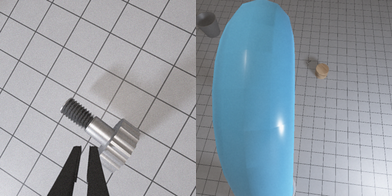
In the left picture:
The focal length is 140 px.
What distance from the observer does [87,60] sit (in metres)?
0.168

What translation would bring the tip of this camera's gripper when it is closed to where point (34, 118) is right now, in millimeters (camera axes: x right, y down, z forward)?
(-66, -18, 52)

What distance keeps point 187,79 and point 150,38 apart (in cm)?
6.2

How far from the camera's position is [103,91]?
6.47 inches

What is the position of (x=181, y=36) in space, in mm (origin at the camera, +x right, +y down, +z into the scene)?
(95, -70, 160)

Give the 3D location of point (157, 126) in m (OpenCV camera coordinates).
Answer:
(0.066, 0.032, 0.158)

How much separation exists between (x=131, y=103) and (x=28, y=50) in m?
0.142

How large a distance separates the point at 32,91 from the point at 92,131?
0.306ft

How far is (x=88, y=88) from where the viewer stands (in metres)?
0.166

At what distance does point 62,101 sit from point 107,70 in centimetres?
6.5

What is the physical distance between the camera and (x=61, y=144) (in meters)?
0.165

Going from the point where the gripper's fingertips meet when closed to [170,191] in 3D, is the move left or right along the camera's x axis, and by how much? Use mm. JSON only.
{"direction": "right", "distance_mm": 90}

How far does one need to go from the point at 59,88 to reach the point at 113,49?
3.11 inches

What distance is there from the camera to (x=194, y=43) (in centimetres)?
15.9

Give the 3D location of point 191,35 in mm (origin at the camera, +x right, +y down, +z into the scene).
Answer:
(105, -71, 159)

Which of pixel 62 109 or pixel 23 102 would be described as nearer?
pixel 62 109

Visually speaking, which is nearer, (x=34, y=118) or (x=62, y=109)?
(x=62, y=109)

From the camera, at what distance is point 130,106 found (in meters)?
0.161

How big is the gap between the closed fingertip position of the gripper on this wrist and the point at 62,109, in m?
0.043

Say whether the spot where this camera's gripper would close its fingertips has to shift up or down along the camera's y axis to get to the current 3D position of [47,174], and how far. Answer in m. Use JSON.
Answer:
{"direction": "down", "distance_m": 0.048}

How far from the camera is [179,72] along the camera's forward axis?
0.158 metres

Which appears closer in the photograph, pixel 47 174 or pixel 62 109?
pixel 62 109

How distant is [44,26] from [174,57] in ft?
0.523

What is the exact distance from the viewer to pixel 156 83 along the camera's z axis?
16.0 cm

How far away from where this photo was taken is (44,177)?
6.49 inches
